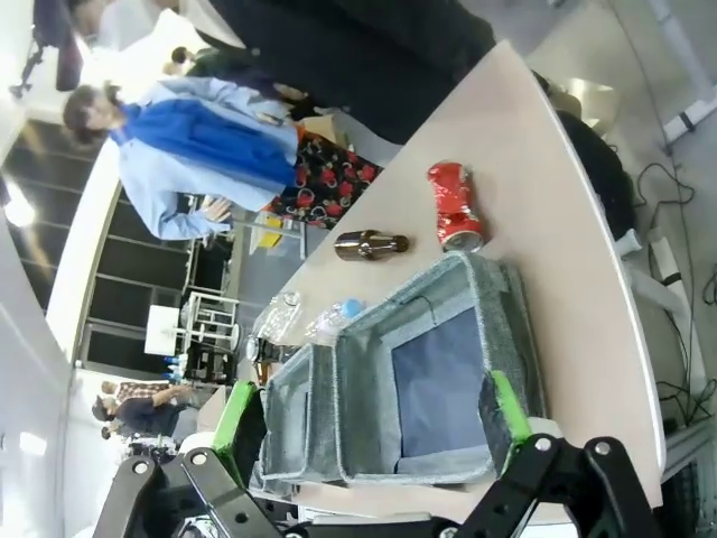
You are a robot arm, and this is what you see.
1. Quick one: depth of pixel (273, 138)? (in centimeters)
Pixel (273, 138) sits about 129.2 centimeters away.
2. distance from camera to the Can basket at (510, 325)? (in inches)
15.2 inches, roughly.
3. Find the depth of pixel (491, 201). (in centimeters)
Around 48.4 centimeters.
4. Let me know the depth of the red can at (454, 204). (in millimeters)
It's roughly 496 millimeters from the lens.
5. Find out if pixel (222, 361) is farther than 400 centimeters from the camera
Yes.
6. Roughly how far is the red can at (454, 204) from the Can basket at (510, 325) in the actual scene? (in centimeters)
Roughly 18.0 centimeters in a straight line.
